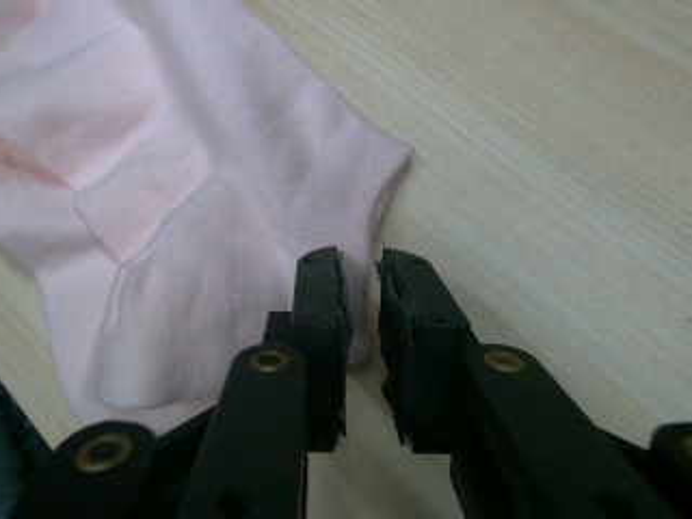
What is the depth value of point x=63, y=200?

Approx. 13.2 centimetres.

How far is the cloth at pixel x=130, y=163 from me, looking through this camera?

Approx. 12.8 centimetres.

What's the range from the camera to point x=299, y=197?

Approx. 12.2 centimetres.

